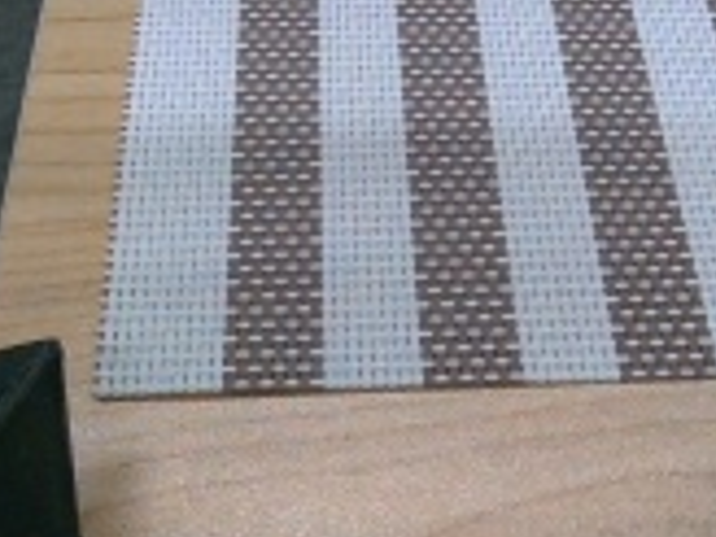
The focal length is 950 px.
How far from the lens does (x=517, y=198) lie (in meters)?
0.12

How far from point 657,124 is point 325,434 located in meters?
0.06

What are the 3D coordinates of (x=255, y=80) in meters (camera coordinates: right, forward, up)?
(-0.014, 0.133, 0.025)

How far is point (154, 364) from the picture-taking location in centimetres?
10.9

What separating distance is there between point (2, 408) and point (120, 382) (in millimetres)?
32

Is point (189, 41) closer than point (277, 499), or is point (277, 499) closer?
point (277, 499)

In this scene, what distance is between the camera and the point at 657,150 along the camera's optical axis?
0.410 ft

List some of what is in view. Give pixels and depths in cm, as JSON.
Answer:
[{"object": "striped placemat", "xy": [674, 80], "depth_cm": 13.2}]

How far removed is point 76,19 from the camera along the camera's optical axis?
14.0 cm

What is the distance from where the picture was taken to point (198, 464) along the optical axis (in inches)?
4.03

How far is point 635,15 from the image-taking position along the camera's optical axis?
139 mm

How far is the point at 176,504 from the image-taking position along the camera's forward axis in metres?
0.10

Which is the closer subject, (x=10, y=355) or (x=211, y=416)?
(x=10, y=355)

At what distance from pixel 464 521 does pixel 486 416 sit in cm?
1.2

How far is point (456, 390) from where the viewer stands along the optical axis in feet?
0.35

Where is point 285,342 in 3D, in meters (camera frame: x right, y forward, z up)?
(-0.008, 0.110, -0.009)

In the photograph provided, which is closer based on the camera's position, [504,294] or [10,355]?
[10,355]

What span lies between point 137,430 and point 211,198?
32mm
